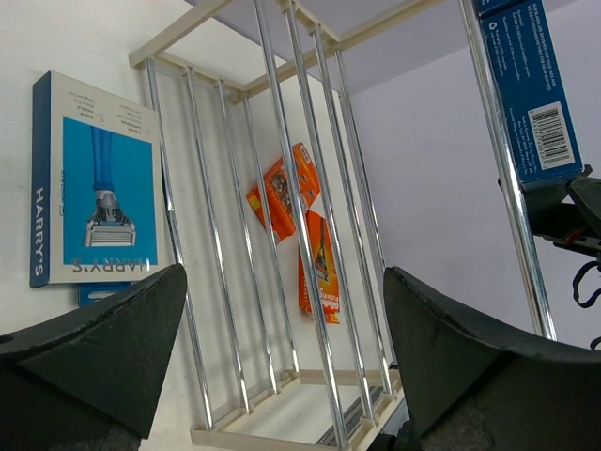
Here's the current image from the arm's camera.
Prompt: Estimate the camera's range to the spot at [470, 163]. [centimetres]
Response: 86.5 centimetres.

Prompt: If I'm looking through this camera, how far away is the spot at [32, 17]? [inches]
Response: 13.8 inches.

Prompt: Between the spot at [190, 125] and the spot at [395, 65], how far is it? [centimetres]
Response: 58.3 centimetres.

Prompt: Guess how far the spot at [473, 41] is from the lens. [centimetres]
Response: 23.8 centimetres.

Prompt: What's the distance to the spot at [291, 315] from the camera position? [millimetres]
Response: 604 millimetres.

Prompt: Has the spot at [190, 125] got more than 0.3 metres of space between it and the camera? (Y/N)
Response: Y.

